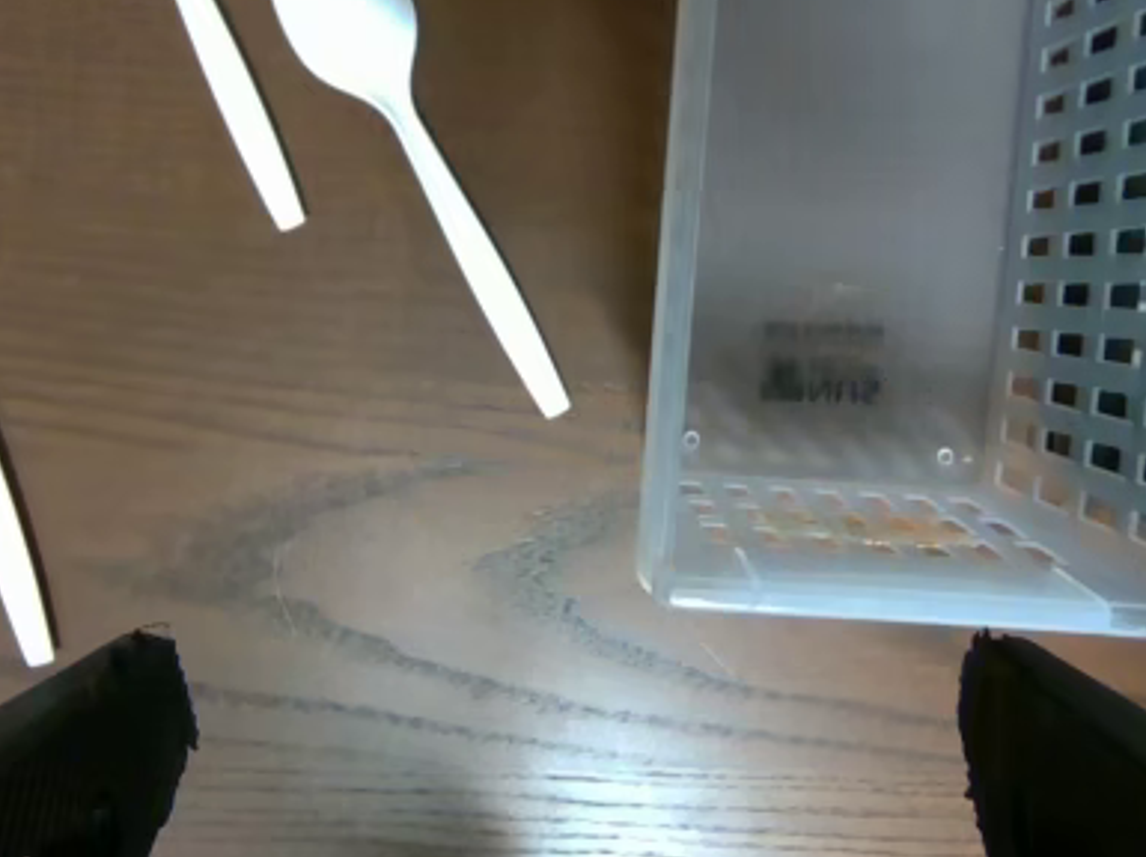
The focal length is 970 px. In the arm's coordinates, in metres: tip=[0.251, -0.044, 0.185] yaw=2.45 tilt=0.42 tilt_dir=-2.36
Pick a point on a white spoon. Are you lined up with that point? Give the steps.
White spoon: pixel (340, 1)
Going straight down, the gripper lands at: (530, 431)
Error right in the picture ≈ -0.057 m
Error up in the picture ≈ 0.125 m
Picture right, in the arm's axes = (cos(yaw), sin(yaw)) = (cos(2.45), sin(2.45)) = (-0.770, 0.638)
Picture up, in the arm's axes = (-sin(yaw), cos(yaw)) = (-0.638, -0.770)
Move = error right × picture right + error up × picture up = -0.057 × (-0.770, 0.638) + 0.125 × (-0.638, -0.770) = (-0.036, -0.133) m
New position = tip + move = (0.251, -0.044) + (-0.036, -0.133) = (0.215, -0.177) m
Length of the move = √((-0.036)² + (-0.133)²) = 0.138 m
Lined up (within 0.02 m)? 0.138 ≥ 0.02, so no
